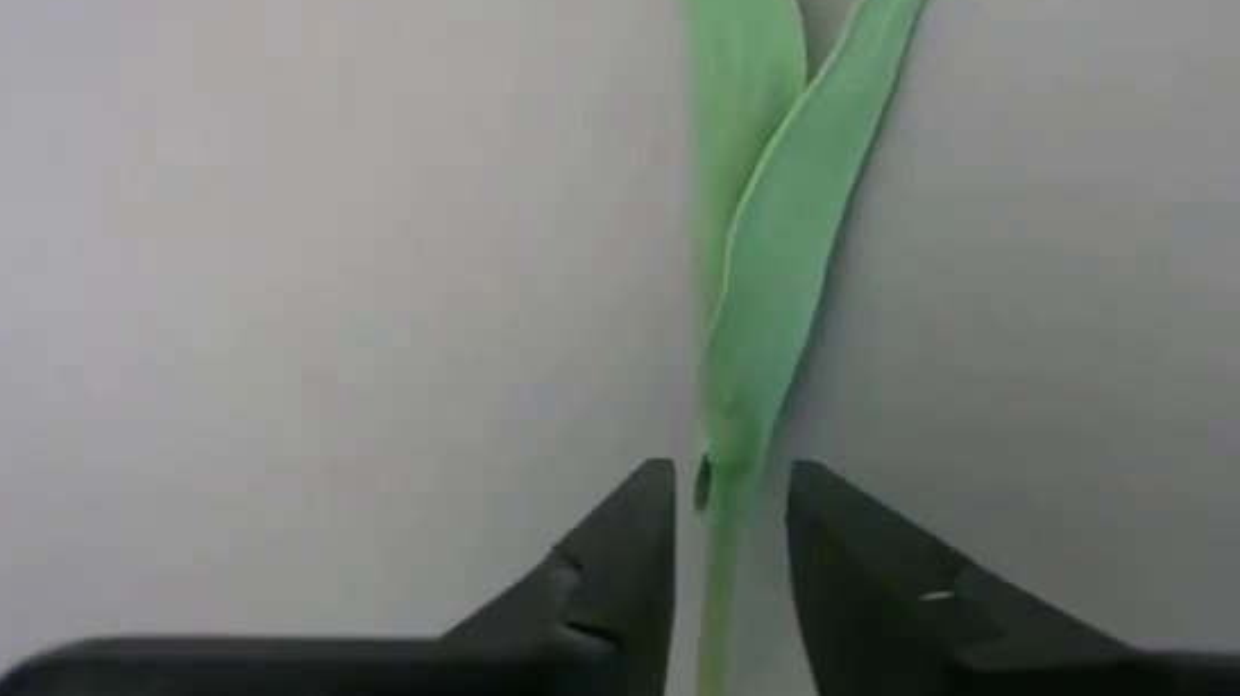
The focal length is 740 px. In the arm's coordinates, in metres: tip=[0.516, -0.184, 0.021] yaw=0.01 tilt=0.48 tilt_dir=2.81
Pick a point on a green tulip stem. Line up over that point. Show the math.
Green tulip stem: at (737, 309)
Going straight down, the gripper lands at: (758, 466)
Error right in the picture ≈ -0.004 m
Error up in the picture ≈ 0.025 m
Picture right, in the arm's axes = (cos(yaw), sin(yaw)) = (cos(0.01), sin(0.01)) = (1.000, 0.010)
Picture up, in the arm's axes = (-sin(yaw), cos(yaw)) = (-0.010, 1.000)
Move = error right × picture right + error up × picture up = -0.004 × (1.000, 0.010) + 0.025 × (-0.010, 1.000) = (-0.004, 0.025) m
Target = tip + move = (0.516, -0.184) + (-0.004, 0.025) = (0.512, -0.159) m
Length of the move = √((-0.004)² + 0.025²) = 0.025 m
Already lined up (within 0.02 m)? 0.025 ≥ 0.02, so no
